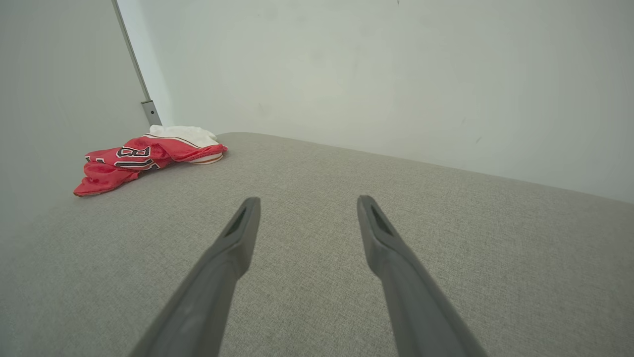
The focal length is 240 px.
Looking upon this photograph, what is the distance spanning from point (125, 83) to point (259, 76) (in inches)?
22.07

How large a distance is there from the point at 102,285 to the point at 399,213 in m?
0.306

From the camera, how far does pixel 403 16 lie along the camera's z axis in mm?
448

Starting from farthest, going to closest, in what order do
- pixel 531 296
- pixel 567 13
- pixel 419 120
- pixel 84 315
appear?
pixel 419 120 > pixel 567 13 > pixel 84 315 > pixel 531 296

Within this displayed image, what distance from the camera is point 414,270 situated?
0.074m

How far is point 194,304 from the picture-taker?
6.3cm

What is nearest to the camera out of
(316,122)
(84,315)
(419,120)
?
(84,315)

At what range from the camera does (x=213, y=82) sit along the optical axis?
0.804 metres

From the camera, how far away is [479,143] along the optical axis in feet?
1.553

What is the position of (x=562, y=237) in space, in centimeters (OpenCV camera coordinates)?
(23.1, 3.9, 21.8)

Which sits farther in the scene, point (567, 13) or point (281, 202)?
point (567, 13)

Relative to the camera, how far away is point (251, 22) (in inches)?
24.84

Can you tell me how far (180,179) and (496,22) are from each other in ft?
1.877

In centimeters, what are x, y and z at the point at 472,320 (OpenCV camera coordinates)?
(10.5, 8.5, 16.1)

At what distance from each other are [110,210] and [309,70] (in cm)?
50.9

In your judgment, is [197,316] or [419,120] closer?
[197,316]

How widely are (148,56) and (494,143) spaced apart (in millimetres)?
1159

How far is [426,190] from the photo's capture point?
11.72 inches

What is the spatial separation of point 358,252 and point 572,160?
0.465 m

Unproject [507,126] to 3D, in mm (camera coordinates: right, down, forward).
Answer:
(350, -129, 436)

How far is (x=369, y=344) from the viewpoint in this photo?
15.7 centimetres

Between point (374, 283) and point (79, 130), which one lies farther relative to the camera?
point (79, 130)

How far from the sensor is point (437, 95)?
476 mm
